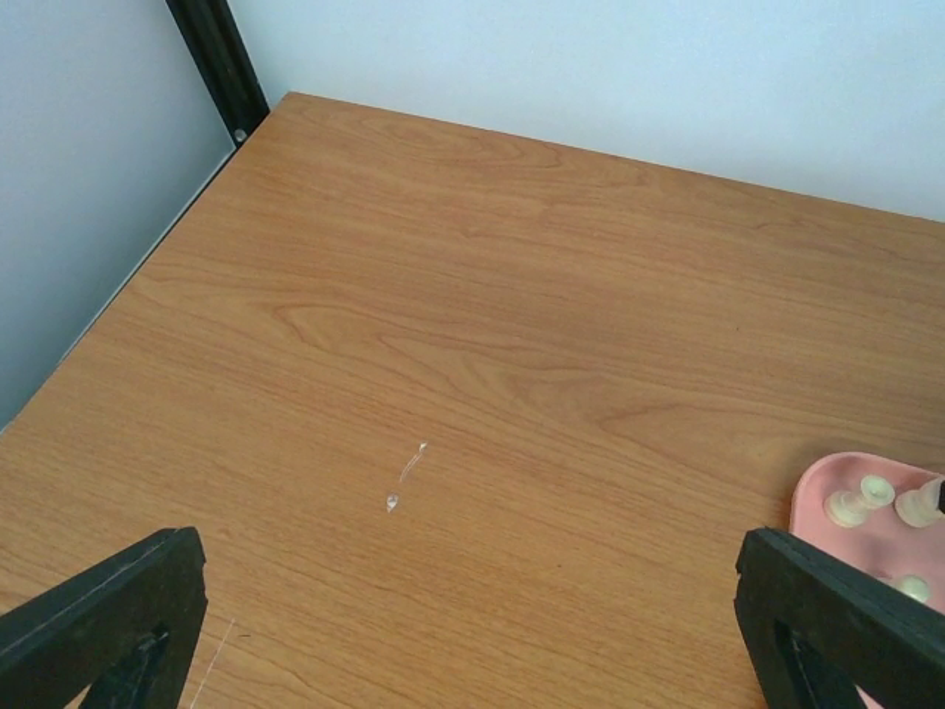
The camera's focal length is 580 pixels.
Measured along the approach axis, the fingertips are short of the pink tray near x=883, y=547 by 5in.
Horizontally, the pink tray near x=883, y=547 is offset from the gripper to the right.
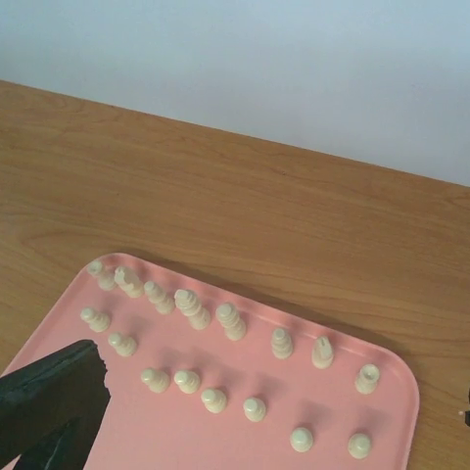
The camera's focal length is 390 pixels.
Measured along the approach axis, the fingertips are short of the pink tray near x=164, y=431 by 5in.
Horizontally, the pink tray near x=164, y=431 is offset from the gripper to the left.
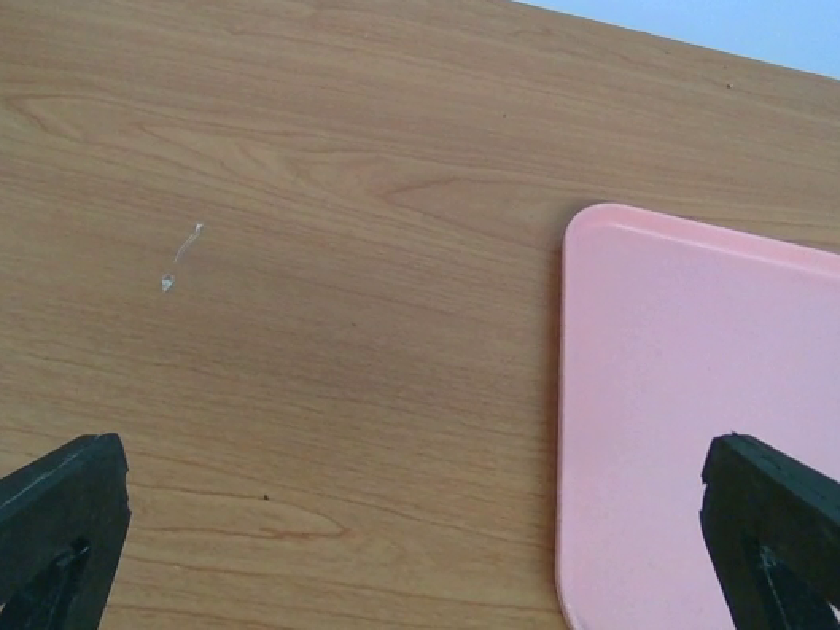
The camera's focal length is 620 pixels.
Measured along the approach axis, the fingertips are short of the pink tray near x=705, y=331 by 8in.
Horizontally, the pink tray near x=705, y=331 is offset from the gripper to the right.
